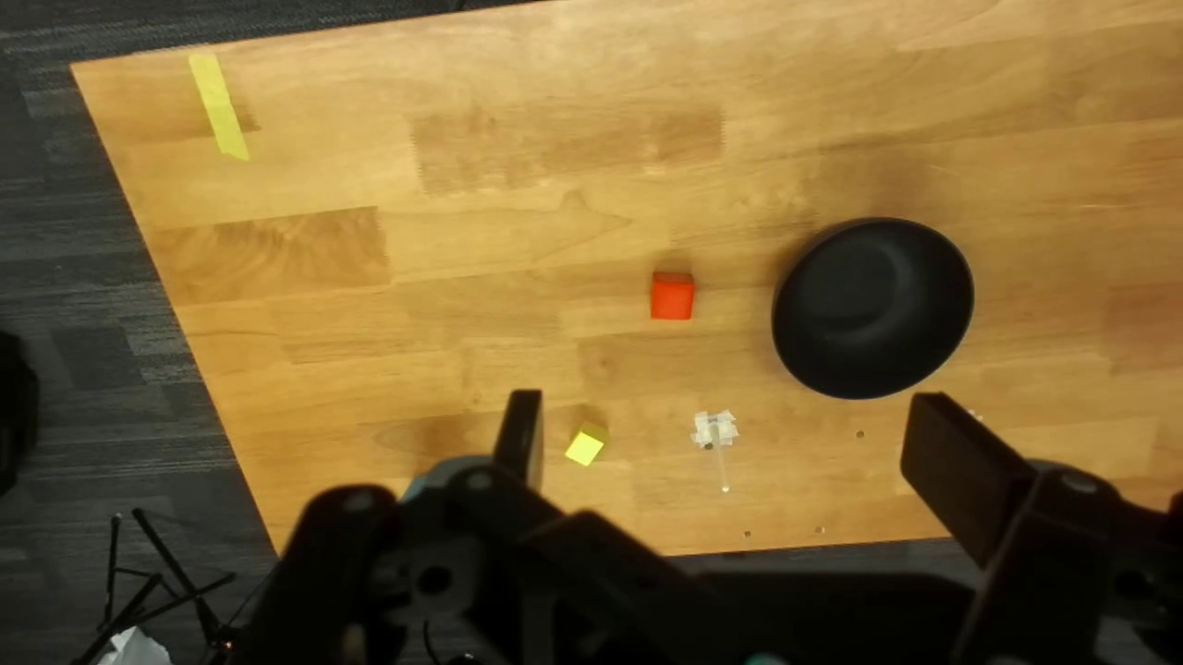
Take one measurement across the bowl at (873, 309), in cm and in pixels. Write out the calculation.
Physical span ≈ 16.8 cm
Edges: (772, 308), (972, 308)
Apparent span = 972 - 772 = 200 px
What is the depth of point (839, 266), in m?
0.63
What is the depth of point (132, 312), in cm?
153.2
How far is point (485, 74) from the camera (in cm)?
57.3
